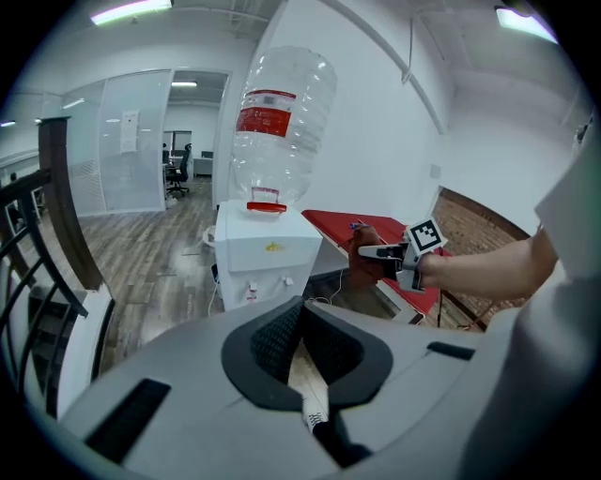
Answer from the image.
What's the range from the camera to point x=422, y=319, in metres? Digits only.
0.328
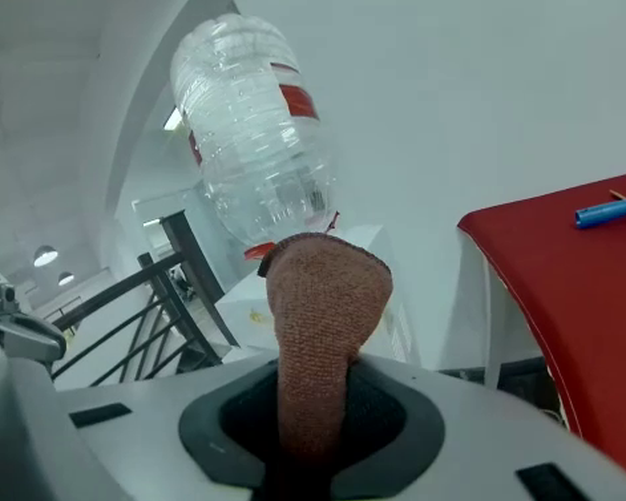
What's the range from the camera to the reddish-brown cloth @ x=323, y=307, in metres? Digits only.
0.074
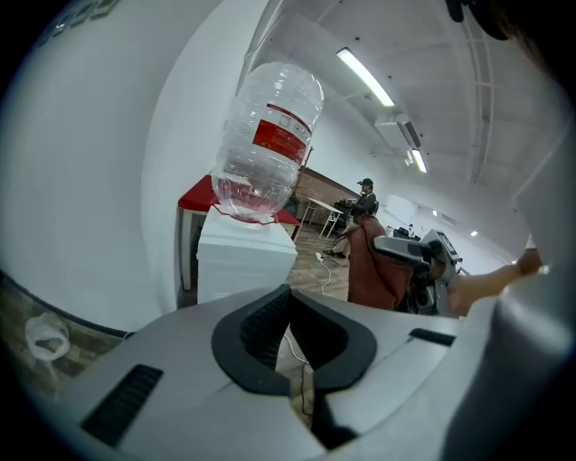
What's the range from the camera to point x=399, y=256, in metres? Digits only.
0.146
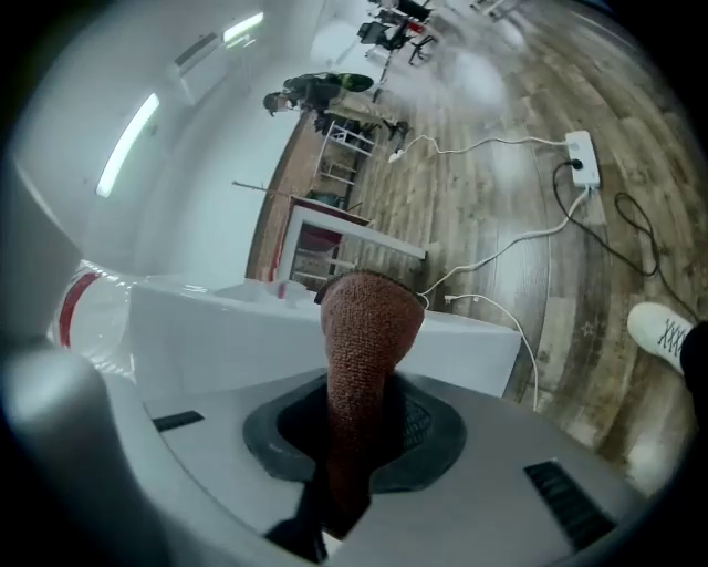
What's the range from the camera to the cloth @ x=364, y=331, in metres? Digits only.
0.079
